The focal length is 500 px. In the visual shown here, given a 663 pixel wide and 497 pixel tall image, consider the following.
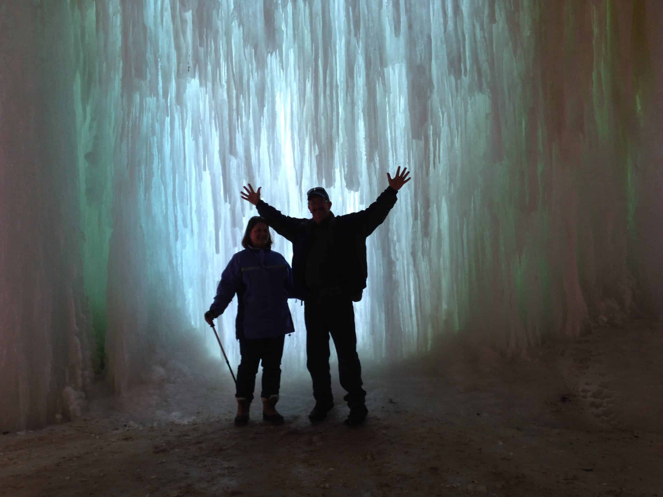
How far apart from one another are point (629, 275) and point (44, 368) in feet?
14.9

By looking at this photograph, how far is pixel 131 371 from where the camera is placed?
12.6 feet

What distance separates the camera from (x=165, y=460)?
8.03 ft

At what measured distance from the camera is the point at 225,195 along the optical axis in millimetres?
4379

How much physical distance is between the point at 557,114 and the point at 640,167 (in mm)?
887

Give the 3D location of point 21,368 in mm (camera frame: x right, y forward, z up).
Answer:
(-2111, 3410, -817)

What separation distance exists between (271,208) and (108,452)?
165 centimetres

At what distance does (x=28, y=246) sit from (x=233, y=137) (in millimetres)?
1811

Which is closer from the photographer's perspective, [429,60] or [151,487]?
[151,487]

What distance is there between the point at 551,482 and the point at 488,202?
2553mm

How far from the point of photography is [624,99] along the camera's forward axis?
415 cm

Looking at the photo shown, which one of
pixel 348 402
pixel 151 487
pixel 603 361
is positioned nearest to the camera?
pixel 151 487

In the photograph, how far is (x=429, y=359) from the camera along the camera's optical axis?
4121 millimetres

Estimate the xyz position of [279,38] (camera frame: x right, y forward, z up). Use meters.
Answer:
(-0.45, 4.34, 1.83)

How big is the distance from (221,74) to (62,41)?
4.00 ft

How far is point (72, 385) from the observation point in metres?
3.60

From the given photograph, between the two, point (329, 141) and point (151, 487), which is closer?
point (151, 487)

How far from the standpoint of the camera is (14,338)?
11.3ft

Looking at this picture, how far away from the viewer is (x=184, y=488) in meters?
2.08

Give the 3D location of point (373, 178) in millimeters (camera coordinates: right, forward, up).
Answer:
(361, 4340, 606)

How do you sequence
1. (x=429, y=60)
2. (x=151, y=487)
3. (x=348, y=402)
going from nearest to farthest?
(x=151, y=487) → (x=348, y=402) → (x=429, y=60)

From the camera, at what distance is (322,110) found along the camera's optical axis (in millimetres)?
4367

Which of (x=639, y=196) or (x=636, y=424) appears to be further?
(x=639, y=196)
